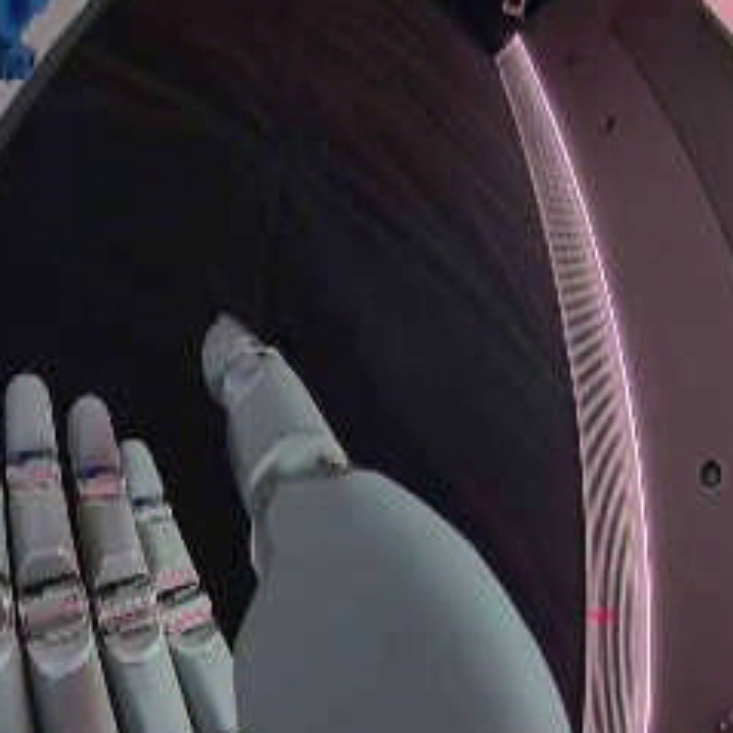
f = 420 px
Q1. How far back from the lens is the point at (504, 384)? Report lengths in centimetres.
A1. 117.0

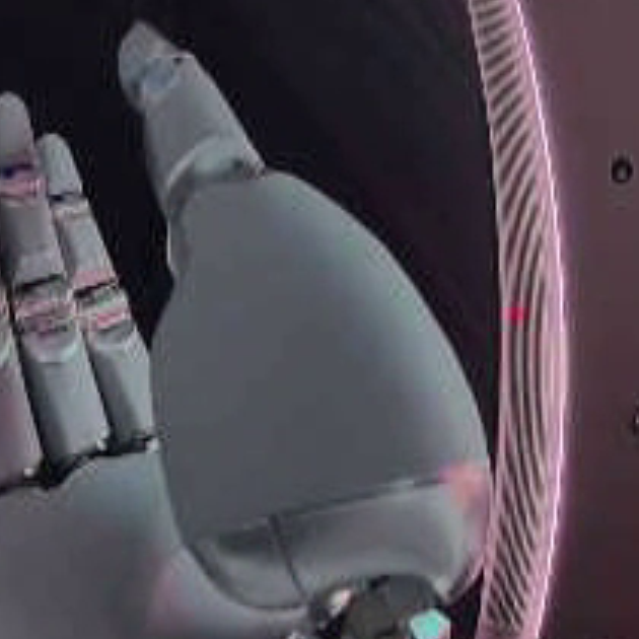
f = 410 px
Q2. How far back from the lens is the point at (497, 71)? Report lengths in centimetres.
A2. 137.1

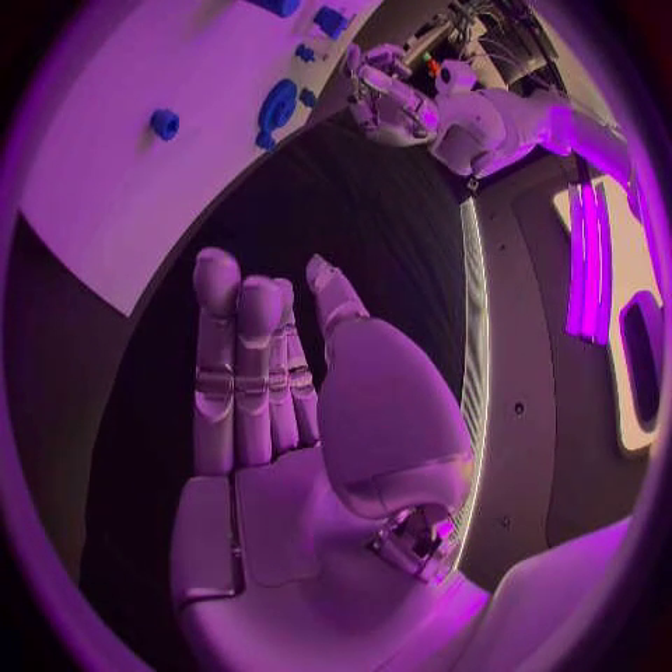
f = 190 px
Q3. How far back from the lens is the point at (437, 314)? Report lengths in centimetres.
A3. 115.3

